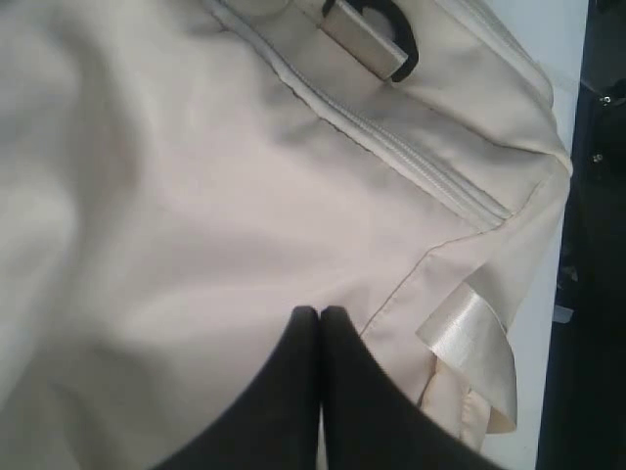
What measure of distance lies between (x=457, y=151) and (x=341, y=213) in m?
0.058

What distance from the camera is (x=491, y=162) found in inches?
8.46

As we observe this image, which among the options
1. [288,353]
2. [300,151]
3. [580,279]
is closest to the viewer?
[288,353]

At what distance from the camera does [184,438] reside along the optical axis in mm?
217

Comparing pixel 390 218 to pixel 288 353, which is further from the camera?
pixel 390 218

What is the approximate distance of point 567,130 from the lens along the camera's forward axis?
49.4cm

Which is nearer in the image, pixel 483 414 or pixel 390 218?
pixel 390 218

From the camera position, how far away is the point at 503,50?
0.228m

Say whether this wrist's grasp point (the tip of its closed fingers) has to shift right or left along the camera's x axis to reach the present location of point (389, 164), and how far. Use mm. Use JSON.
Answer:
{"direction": "right", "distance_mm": 31}

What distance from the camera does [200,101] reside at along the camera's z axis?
0.635 feet

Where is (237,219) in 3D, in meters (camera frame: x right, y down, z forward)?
(-0.032, 0.003, 0.209)

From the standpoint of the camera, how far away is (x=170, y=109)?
19.5 cm

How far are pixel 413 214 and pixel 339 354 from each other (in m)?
0.127

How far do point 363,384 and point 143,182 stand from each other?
0.480 feet

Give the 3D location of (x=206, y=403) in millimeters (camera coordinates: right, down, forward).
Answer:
(-48, 87, 222)

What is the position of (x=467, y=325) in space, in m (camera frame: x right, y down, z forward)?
(0.082, 0.059, 0.254)

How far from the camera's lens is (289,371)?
0.085 m

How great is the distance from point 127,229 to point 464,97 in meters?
0.159

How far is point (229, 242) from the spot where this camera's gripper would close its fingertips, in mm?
102

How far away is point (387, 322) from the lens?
24.0cm

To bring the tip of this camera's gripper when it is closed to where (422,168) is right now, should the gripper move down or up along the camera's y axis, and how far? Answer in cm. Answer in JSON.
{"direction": "up", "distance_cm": 5.0}

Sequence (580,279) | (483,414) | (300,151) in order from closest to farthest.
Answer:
(300,151) → (483,414) → (580,279)

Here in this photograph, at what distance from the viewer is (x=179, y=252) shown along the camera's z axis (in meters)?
0.209

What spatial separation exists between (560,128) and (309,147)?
39.2cm

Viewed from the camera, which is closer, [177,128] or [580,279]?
[177,128]

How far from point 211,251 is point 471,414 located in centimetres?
18.7

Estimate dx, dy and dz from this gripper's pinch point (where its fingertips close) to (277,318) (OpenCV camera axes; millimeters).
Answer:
(-18, 18, 108)
